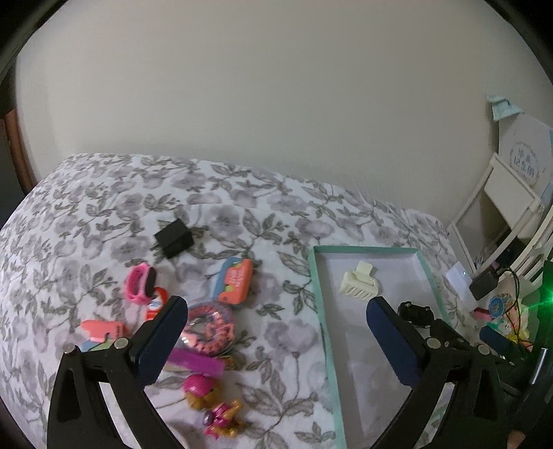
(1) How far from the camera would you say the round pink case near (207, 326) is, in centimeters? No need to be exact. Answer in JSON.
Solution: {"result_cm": 22}
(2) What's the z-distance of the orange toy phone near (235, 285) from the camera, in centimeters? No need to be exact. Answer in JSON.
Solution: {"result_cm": 27}
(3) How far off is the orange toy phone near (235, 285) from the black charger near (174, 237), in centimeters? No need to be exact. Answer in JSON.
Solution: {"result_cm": 12}
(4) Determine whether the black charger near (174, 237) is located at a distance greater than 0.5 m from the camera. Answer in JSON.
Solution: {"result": false}
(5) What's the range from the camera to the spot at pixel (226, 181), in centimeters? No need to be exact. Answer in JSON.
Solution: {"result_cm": 44}
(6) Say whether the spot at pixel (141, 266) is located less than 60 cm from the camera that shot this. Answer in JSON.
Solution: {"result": true}
